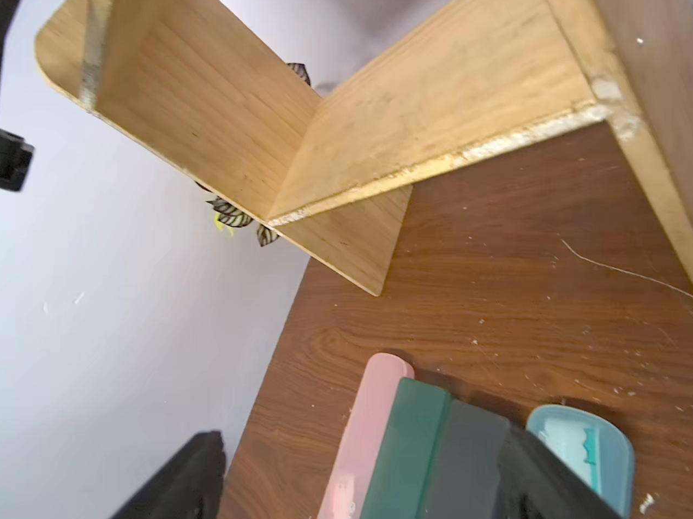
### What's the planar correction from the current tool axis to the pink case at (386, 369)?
right 4 cm / down 26 cm

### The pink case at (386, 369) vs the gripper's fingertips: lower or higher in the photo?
higher

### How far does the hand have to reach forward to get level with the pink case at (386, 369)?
30 cm

